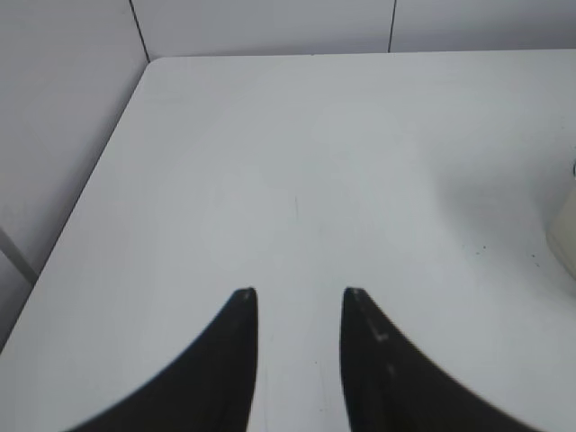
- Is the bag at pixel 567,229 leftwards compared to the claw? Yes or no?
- No.
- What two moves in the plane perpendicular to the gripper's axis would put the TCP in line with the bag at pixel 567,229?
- Right: 243mm, down: 93mm.
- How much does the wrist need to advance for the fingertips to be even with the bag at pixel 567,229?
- 260mm.
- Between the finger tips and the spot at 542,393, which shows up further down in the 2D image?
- The spot at 542,393.
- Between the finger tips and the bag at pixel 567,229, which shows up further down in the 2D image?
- The finger tips.
